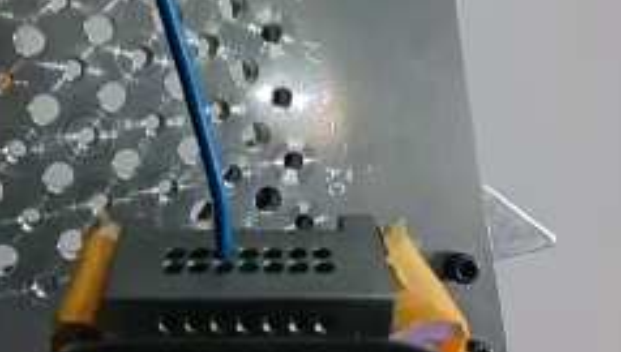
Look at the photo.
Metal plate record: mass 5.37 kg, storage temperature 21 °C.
From this vantage point, how far off is the point at (431, 3)? Reply in plain English.
I'd estimate 253 millimeters.

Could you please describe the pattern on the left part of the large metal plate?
It is covered with many round holes of different sizes.

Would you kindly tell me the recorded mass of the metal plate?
5.37 kg

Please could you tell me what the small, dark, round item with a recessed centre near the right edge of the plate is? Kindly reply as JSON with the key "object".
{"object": "bolt"}

Depth reading at the spot at (246, 267)? Reply in plain English.
The depth is 121 millimeters.

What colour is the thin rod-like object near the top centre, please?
It is blue.

